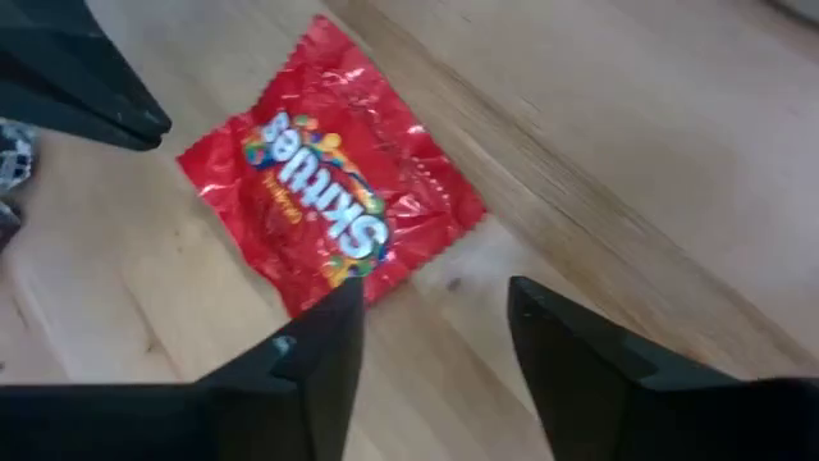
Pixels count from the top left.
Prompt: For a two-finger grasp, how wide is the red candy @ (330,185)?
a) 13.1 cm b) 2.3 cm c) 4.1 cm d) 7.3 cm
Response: d

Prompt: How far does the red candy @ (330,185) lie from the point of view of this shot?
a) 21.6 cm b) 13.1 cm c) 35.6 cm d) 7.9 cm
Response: b

